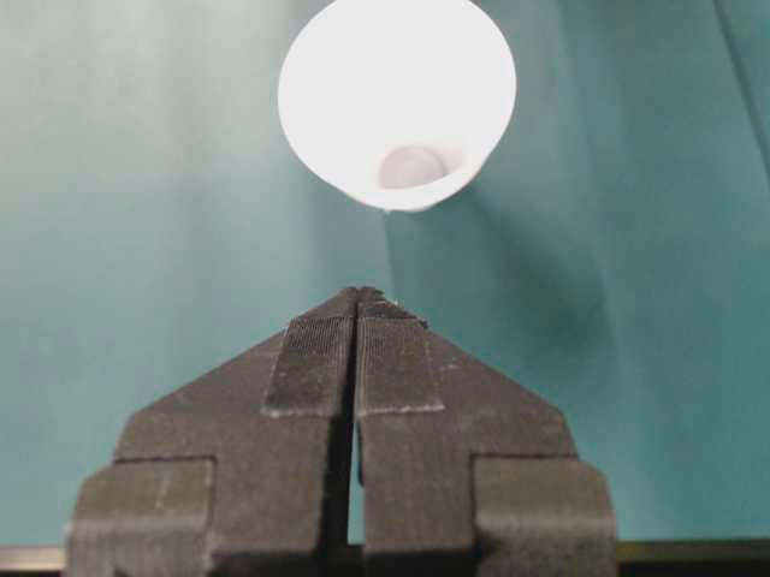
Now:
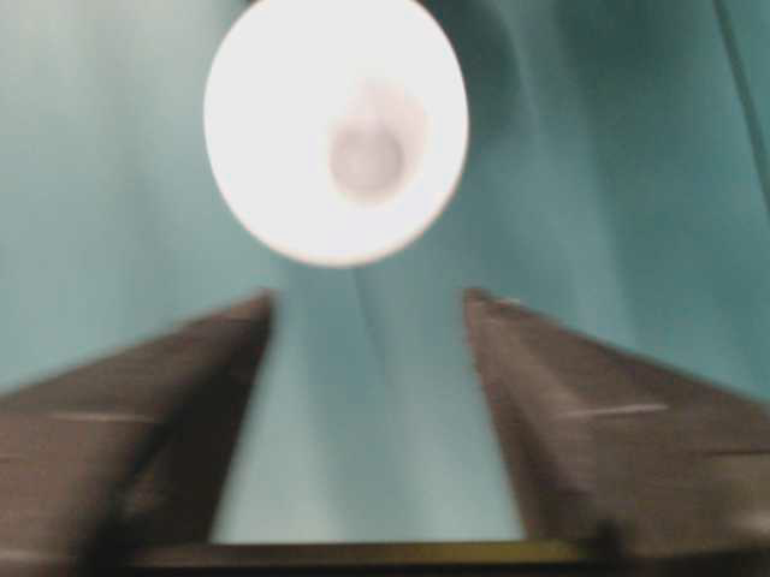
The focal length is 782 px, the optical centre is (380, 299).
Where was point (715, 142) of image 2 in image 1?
[734, 144]
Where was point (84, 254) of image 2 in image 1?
[131, 205]
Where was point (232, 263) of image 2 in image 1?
[269, 222]
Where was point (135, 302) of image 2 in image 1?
[171, 251]
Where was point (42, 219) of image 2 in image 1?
[99, 171]
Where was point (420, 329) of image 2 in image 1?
[442, 295]
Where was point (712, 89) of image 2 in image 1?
[732, 99]
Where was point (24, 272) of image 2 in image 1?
[72, 217]
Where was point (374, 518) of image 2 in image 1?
hidden
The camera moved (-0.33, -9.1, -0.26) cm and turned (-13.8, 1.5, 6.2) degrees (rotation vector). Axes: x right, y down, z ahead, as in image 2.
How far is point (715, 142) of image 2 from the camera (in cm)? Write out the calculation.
In image 1: (734, 144)
Lens distortion: small
With the camera's turn undone = (734, 144) rotated by (13.8, -1.5, -6.2) degrees = (709, -103)
Disparity in y = -103 − 142 = -245 px
Pixels from centre = -103 − 299 = -402 px
Depth = (focal length × move down − pixels from centre × move ahead) ÷ disparity = (782 × (-9.1) − (-402) × (-0.26)) ÷ (-245) = (-7116.2 − 104.52) ÷ (-245) = -7220.72 ÷ (-245) = 29.5 cm
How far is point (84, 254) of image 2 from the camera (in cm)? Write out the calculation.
In image 1: (131, 205)
Lens distortion: small
With the camera's turn undone = (131, 205) rotated by (13.8, -1.5, -6.2) degrees = (73, 34)
Disparity in y = 34 − 254 = -220 px
Pixels from centre = 34 − 299 = -265 px
Depth = (focal length × move down − pixels from centre × move ahead) ÷ disparity = (782 × (-9.1) − (-265) × (-0.26)) ÷ (-220) = (-7116.2 − 68.9) ÷ (-220) = -7185.1 ÷ (-220) = 32.7 cm
